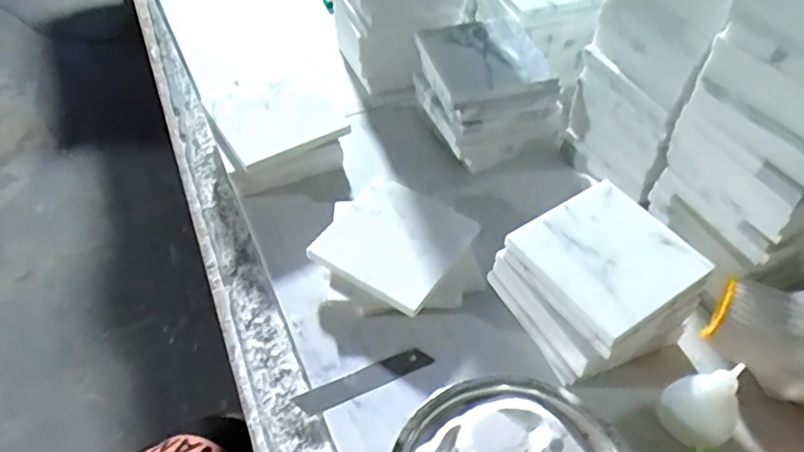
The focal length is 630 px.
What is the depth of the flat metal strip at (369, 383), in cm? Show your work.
Edge pixels: (299, 408), (426, 353)
Actual span ≈ 10.0 cm
Span in pixels = sqrt((426 - 299)^2 + (408 - 353)^2) = 138 px
Distance from the camera = focal length * actual span / span in pixels = 630 * 10.0 / 138 = 45.7 cm
